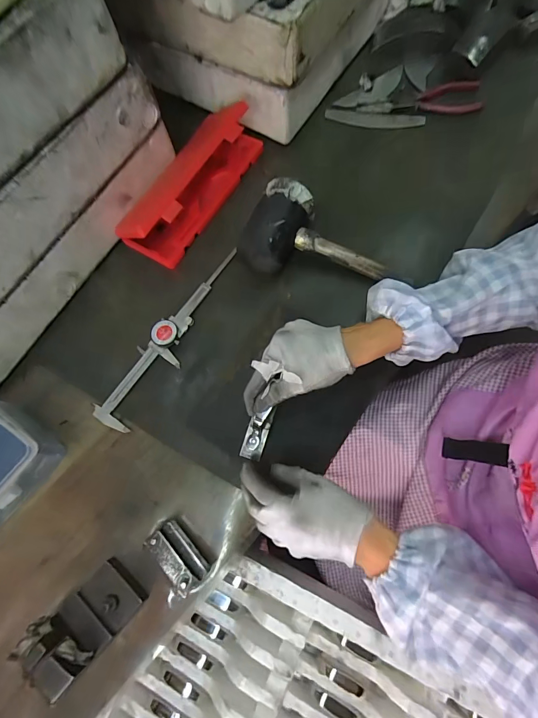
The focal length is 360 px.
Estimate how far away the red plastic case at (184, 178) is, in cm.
52.5
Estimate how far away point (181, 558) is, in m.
0.376
